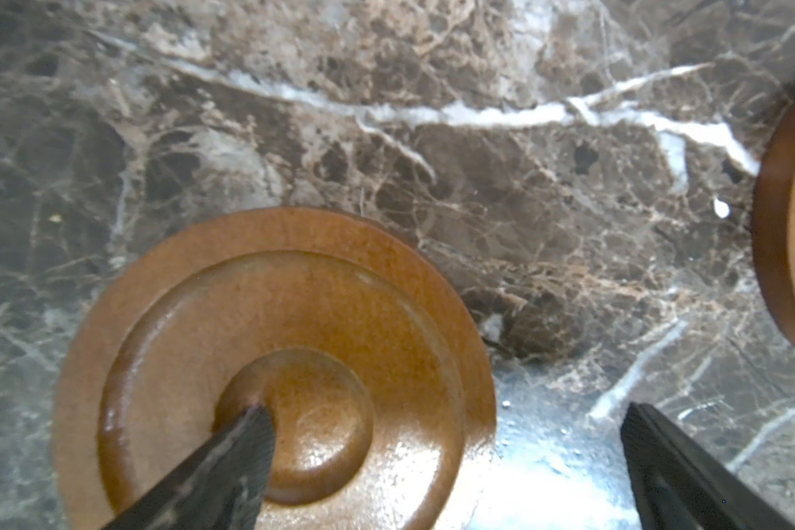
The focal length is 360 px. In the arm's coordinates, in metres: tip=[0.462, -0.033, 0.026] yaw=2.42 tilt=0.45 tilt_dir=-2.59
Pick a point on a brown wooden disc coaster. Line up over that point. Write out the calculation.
Brown wooden disc coaster: at (176, 324)
Going straight down, the gripper lands at: (448, 421)
Error right in the picture ~ -0.068 m
Error up in the picture ~ 0.028 m
Picture right, in the arm's axes = (cos(yaw), sin(yaw)) = (cos(2.42), sin(2.42)) = (-0.751, 0.661)
Picture up, in the arm's axes = (-sin(yaw), cos(yaw)) = (-0.661, -0.751)
Move = error right * picture right + error up * picture up = -0.068 * (-0.751, 0.661) + 0.028 * (-0.661, -0.751) = (0.033, -0.066) m
Goal = tip + move = (0.462, -0.033) + (0.033, -0.066) = (0.495, -0.099) m
Distance to move = sqrt(0.033**2 + (-0.066)**2) = 0.074 m
Lined up before the move (within 0.02 m)? 0.074 >= 0.02, so no
